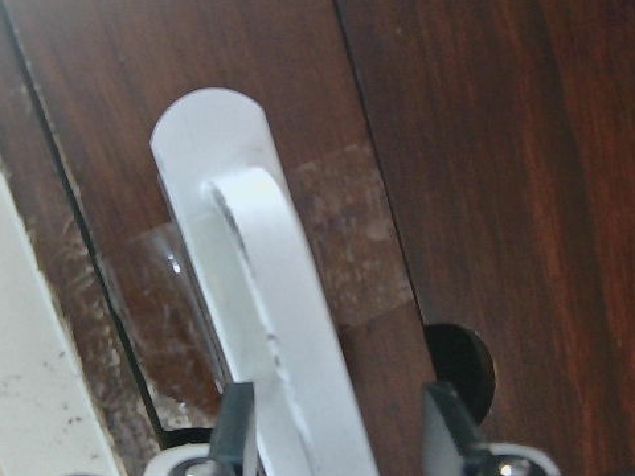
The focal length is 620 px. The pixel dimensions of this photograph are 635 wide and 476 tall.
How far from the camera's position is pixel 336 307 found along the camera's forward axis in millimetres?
171

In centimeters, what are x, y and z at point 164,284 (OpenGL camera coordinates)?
(-3.9, -1.2, -15.6)

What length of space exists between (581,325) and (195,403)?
0.400 feet

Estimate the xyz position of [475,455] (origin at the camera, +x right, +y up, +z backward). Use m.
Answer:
(0.029, -0.040, -0.115)

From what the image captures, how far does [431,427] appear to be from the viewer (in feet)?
0.45

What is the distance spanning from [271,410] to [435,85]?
10.0cm

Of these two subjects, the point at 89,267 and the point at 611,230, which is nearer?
the point at 89,267

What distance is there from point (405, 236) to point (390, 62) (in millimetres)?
48

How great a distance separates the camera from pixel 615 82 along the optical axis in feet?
0.63

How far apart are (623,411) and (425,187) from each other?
10.4 cm

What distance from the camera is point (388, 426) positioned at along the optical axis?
17.9 cm

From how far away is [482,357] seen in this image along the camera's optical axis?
18.8cm

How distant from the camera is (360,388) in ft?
0.57

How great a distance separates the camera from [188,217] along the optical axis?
0.498 feet

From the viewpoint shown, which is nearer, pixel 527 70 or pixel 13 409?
pixel 13 409

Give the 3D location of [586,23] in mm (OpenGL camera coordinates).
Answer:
(80, 64, -188)

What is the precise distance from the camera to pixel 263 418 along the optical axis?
0.16 metres

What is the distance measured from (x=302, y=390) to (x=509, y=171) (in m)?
0.10

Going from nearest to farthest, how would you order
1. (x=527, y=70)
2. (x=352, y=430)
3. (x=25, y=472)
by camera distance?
(x=352, y=430)
(x=25, y=472)
(x=527, y=70)

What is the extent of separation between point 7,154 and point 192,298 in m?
0.06

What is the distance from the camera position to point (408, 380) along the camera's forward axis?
0.590 feet

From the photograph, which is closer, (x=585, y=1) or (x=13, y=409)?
(x=13, y=409)

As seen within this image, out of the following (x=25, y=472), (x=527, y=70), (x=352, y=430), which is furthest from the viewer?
(x=527, y=70)
